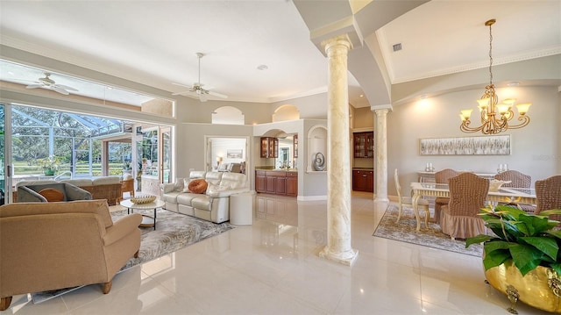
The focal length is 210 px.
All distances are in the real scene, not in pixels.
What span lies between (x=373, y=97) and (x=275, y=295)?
5263 millimetres

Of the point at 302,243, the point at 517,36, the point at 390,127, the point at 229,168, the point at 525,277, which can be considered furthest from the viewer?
the point at 229,168

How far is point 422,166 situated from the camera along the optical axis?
6031 mm

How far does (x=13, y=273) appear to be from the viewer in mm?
1762

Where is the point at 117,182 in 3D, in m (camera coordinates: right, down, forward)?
(-4.52, 0.68, 5.77)

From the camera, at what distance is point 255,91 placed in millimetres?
7020

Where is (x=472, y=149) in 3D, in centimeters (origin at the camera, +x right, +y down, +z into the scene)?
(501, -21, 542)

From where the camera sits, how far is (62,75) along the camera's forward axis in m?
4.55

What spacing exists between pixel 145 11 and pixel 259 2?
176cm

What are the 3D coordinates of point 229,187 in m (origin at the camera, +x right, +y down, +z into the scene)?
(-1.14, 0.66, 4.59)

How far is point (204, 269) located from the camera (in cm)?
242

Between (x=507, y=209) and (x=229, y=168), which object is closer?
(x=507, y=209)

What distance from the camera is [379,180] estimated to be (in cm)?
627

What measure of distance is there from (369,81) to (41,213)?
533 cm

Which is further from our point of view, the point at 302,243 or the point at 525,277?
the point at 302,243

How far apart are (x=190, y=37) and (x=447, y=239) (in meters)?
5.56

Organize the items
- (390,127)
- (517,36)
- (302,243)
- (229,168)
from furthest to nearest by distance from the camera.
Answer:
(229,168)
(390,127)
(517,36)
(302,243)

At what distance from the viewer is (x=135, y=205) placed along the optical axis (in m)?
3.64

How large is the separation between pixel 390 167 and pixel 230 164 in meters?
6.56

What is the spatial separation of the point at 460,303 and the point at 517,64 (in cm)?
556

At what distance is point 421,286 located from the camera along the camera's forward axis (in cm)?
211

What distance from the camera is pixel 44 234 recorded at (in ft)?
5.92

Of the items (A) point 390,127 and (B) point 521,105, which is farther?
(A) point 390,127
